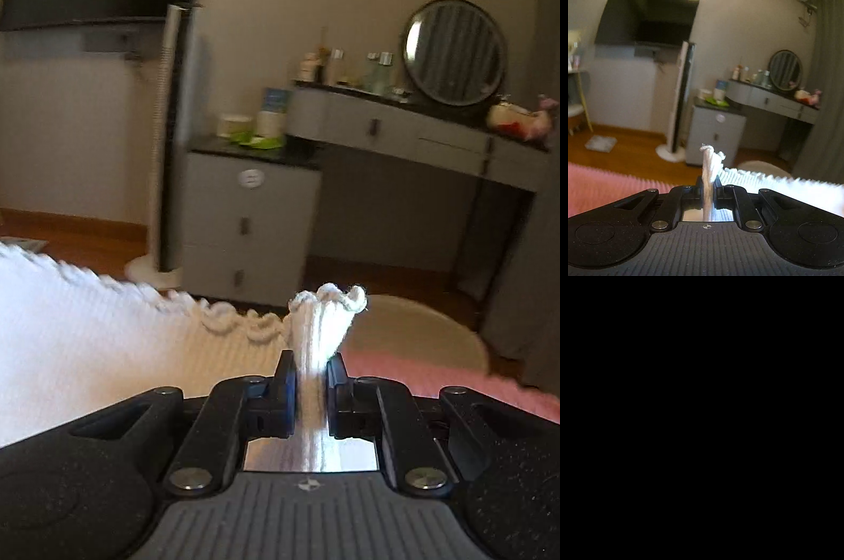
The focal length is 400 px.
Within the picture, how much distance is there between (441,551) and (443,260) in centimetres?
182.1

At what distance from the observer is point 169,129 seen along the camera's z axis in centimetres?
124.9

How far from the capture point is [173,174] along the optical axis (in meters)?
1.34

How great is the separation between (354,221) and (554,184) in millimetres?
827

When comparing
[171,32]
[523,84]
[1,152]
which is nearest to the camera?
[171,32]

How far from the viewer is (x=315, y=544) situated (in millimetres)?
45

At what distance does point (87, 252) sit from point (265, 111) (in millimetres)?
965

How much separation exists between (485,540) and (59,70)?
1961 mm

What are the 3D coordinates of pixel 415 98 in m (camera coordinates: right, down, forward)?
(0.508, -0.689, 1.340)

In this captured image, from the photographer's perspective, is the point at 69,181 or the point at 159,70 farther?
the point at 69,181

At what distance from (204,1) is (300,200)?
905mm

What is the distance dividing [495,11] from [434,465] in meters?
1.79

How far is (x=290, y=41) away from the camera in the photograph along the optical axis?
50.62 inches

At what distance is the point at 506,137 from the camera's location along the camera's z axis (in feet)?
3.59

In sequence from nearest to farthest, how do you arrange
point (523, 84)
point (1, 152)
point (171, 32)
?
point (171, 32), point (523, 84), point (1, 152)

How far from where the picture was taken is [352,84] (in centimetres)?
130.3

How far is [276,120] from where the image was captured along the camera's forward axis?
1.36m

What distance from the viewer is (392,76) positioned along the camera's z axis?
1.30 m

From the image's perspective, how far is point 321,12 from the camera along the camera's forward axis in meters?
1.23

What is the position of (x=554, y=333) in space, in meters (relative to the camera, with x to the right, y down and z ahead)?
(0.835, 0.174, 1.004)

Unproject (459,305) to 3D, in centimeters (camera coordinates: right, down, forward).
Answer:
(76.8, 11.6, 158.3)

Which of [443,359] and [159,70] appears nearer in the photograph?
[443,359]

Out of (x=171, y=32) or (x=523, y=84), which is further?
(x=523, y=84)
